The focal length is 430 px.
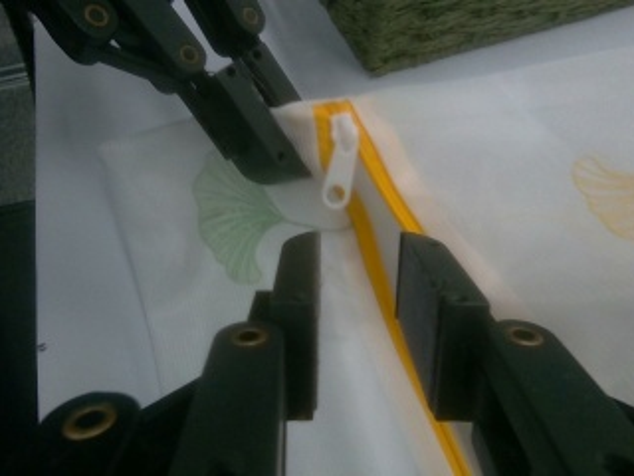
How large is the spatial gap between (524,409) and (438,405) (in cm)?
2.1

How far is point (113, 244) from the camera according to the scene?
0.180 meters

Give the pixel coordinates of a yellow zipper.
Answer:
[387, 229]

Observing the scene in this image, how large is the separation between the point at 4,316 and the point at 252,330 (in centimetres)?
22.9

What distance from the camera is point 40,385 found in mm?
152

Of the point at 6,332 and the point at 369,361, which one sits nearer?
the point at 369,361

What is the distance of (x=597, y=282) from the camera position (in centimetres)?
16.0

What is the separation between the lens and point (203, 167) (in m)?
0.198

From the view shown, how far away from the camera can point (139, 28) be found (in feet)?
0.396

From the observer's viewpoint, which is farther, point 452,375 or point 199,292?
point 199,292

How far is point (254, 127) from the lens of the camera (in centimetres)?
12.7

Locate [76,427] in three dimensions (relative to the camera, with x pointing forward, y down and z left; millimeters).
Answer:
(55, 24, 31)

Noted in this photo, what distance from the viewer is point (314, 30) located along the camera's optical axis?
24.7 cm

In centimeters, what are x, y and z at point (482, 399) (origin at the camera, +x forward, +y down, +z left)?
(6.8, 2.6, -2.6)

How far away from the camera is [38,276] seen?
0.173 m

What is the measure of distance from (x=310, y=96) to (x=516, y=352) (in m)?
0.184

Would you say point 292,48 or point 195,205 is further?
point 292,48

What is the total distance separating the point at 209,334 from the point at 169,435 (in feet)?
0.336
